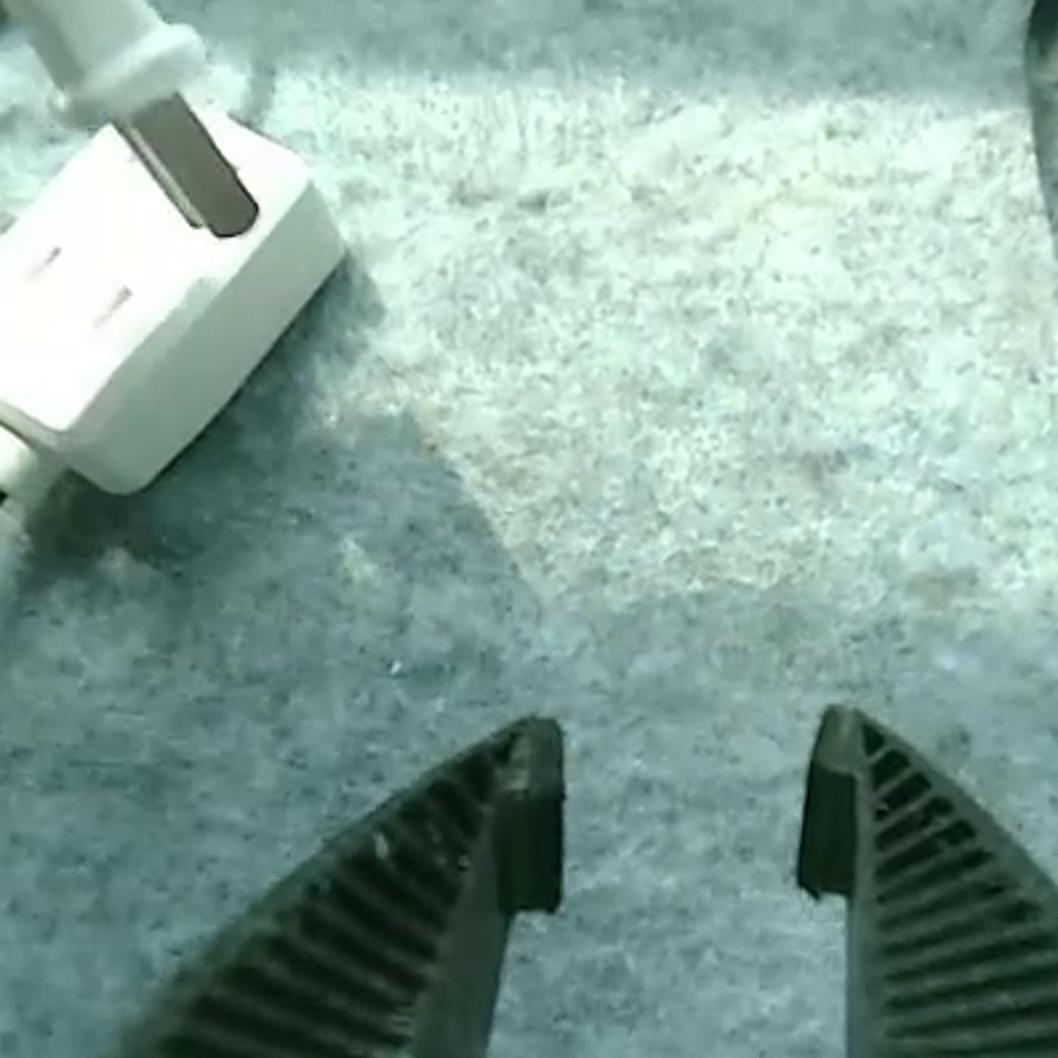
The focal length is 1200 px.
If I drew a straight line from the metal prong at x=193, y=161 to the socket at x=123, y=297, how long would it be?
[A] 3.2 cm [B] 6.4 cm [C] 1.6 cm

A

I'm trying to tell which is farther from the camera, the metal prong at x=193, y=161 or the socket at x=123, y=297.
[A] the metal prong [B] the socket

B

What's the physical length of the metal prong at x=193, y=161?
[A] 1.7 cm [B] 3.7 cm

A

